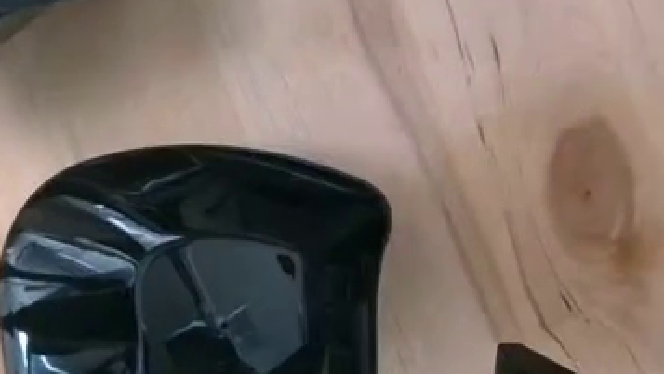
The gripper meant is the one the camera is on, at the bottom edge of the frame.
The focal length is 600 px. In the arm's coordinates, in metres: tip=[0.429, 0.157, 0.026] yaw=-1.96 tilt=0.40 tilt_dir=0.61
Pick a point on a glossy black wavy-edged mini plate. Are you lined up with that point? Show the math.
Glossy black wavy-edged mini plate: pixel (196, 252)
Spot straight below the gripper: (450, 331)
Offset right in the picture ≈ -0.041 m
Offset up in the picture ≈ 0.020 m
Picture right, in the arm's axes = (cos(yaw), sin(yaw)) = (cos(-1.96), sin(-1.96)) = (-0.379, -0.925)
Picture up, in the arm's axes = (-sin(yaw), cos(yaw)) = (0.925, -0.379)
Move = offset right × picture right + offset up × picture up = -0.041 × (-0.379, -0.925) + 0.020 × (0.925, -0.379) = (0.034, 0.030) m
Goal = tip + move = (0.429, 0.157) + (0.034, 0.030) = (0.463, 0.187) m
Length of the move = √(0.034² + 0.030²) = 0.045 m
Lined up (within 0.02 m)? 0.045 ≥ 0.02, so no
